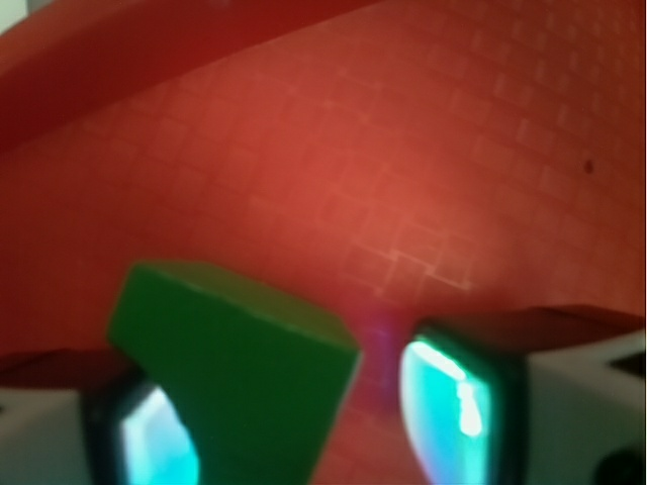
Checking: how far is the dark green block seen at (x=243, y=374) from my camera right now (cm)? 4.9 centimetres.
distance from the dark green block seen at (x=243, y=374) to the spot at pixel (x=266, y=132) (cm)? 4.6 centimetres.
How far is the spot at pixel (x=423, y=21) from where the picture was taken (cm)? 7.1 centimetres.
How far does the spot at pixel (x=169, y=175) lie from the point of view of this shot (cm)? 6.7 centimetres.
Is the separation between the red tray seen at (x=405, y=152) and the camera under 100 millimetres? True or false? True.
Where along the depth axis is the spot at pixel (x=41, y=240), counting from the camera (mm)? 65 millimetres.
